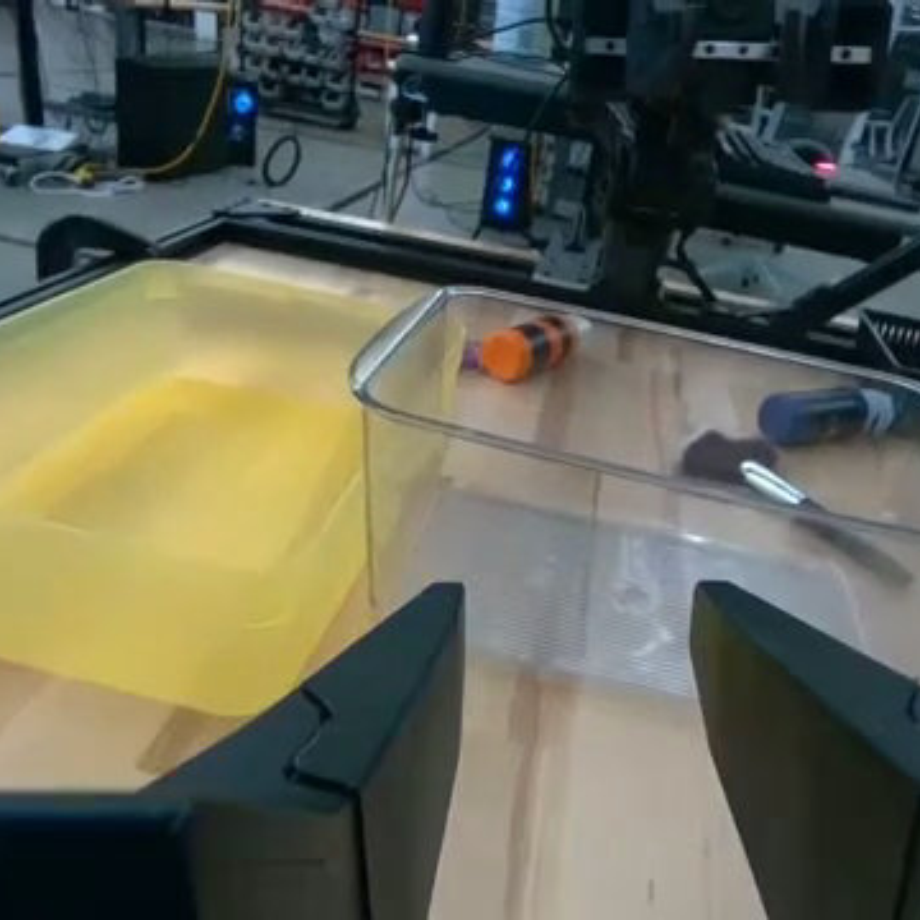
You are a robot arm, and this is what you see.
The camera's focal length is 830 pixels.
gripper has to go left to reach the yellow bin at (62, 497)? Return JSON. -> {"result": true}
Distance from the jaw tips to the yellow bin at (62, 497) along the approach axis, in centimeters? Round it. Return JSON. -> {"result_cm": 25}
